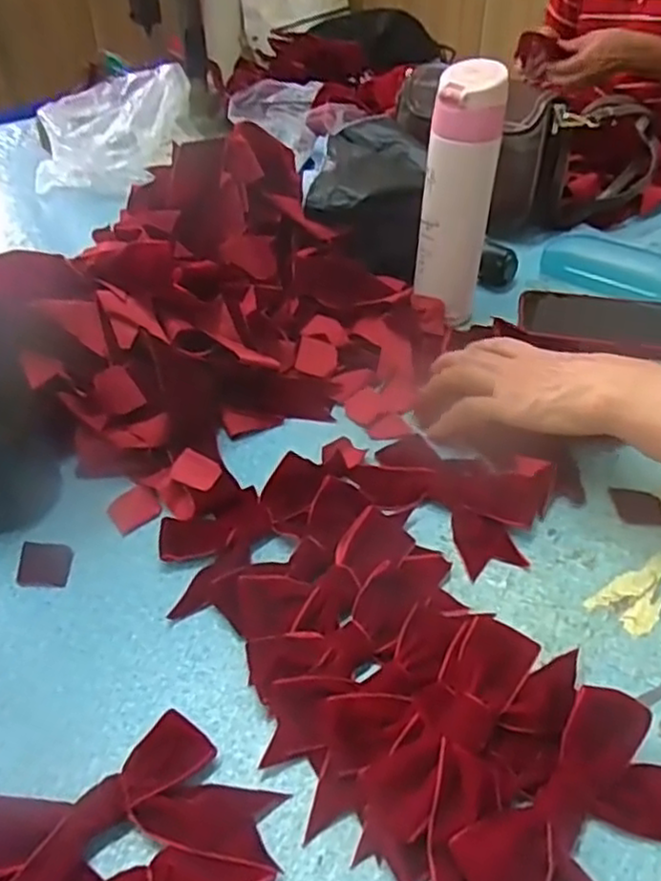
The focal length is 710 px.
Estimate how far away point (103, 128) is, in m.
0.834
